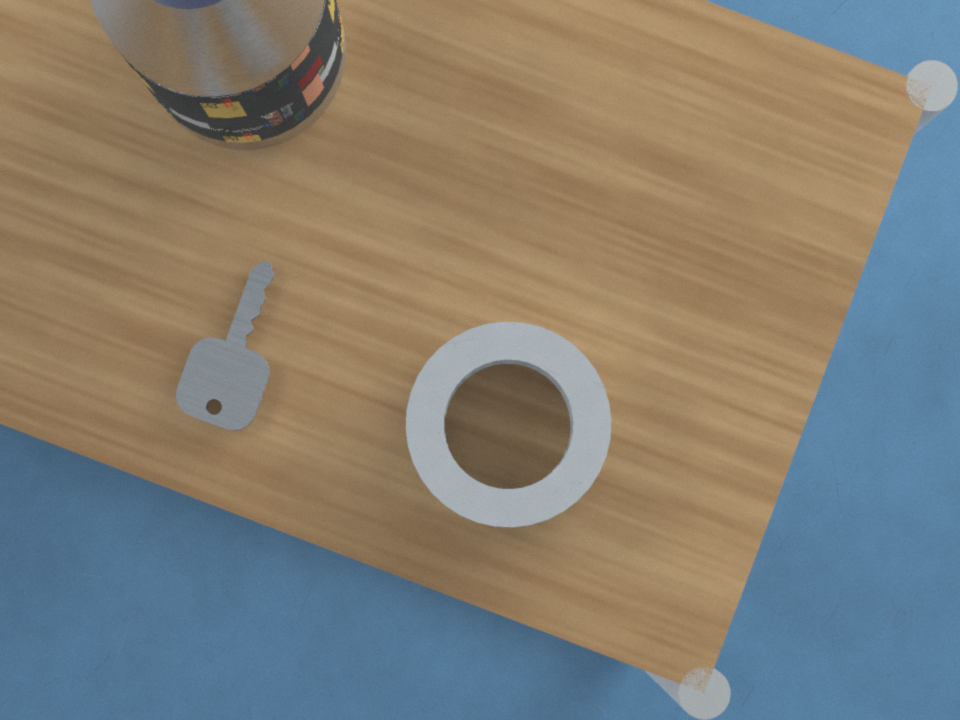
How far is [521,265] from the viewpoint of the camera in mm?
670

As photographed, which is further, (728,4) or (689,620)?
(728,4)

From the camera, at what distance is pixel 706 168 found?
67.1 centimetres

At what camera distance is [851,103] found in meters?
0.672

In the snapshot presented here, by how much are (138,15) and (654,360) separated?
180 mm

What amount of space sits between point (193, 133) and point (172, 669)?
0.372 metres

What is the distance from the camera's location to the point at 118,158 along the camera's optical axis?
2.202ft

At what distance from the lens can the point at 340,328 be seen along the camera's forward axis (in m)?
0.669

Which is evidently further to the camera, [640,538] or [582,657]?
[582,657]

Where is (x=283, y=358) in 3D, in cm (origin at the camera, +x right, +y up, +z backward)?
(-5.0, 0.0, -66.8)

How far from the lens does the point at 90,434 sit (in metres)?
0.667

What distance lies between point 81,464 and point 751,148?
402mm

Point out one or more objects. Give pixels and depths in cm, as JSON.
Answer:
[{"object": "key", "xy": [229, 365], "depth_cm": 66.5}]

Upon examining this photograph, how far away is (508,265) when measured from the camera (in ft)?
2.197

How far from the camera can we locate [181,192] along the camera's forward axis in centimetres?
67.1

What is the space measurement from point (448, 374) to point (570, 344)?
31 mm

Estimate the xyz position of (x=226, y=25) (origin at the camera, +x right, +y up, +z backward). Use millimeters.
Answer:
(-53, 70, -550)
